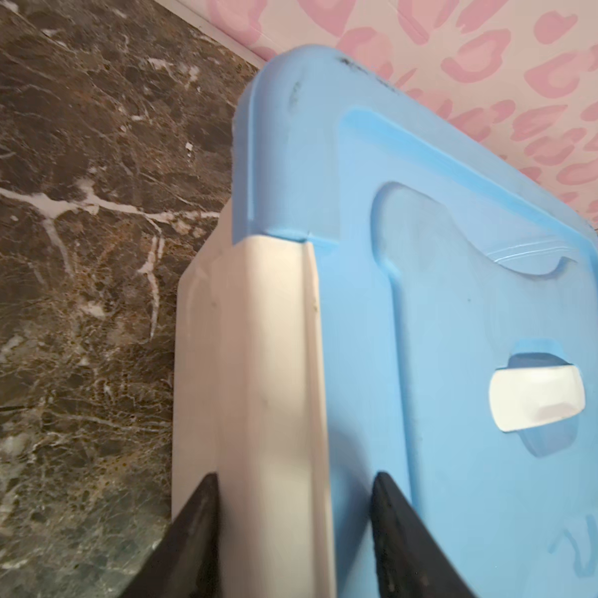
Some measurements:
To get the tool pointing straight at the white clip at (x=269, y=389), which way do I go and by how much? -> Correction is 0.5 cm to the left and 3.6 cm up.
